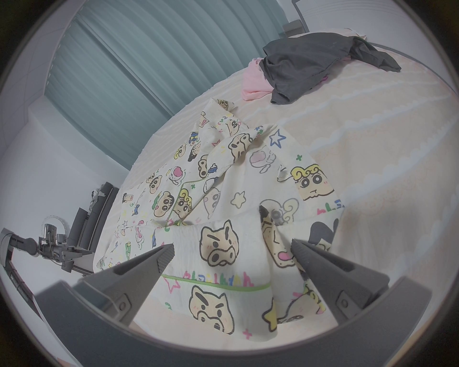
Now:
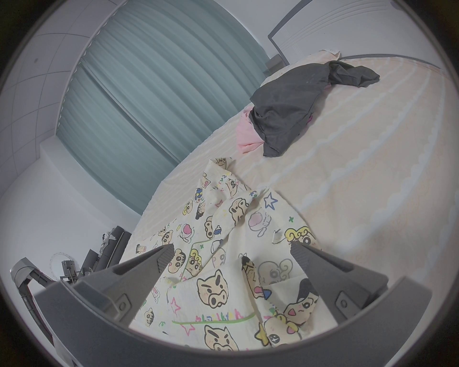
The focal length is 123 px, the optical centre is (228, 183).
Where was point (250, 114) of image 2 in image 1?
[261, 62]
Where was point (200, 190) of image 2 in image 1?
[195, 133]
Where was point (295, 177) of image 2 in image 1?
[305, 122]
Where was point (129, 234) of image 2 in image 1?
[118, 189]
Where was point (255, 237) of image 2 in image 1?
[256, 173]
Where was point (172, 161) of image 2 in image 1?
[166, 114]
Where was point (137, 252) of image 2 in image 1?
[123, 202]
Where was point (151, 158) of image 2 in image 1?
[143, 110]
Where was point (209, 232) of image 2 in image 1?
[203, 171]
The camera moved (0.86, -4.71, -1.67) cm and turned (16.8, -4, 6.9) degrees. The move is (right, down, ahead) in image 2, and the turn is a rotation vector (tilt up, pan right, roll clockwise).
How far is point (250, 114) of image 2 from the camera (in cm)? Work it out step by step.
Same point in image 1: (261, 62)
Lens distortion: too large to triangulate
Estimated depth ≈ 34.8 cm
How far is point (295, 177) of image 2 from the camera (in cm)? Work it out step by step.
Same point in image 1: (305, 122)
Lens distortion: too large to triangulate
Estimated depth ≈ 18.7 cm
